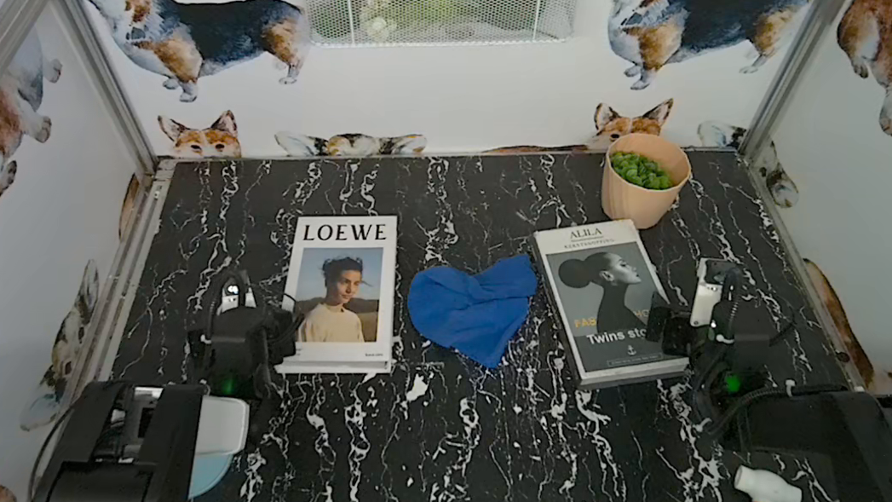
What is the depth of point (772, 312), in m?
1.022
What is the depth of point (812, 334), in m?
1.001
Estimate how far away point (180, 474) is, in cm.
48.9
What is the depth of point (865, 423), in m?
0.491
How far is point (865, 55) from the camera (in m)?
0.971
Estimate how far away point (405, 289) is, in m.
1.035
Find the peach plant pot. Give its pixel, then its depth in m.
(644, 175), 1.057 m
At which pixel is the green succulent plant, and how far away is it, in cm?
(641, 170), 106.2 cm
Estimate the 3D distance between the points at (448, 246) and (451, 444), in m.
0.346
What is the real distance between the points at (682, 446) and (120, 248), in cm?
99.5
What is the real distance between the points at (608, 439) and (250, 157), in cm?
82.2
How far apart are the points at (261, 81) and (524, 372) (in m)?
0.674
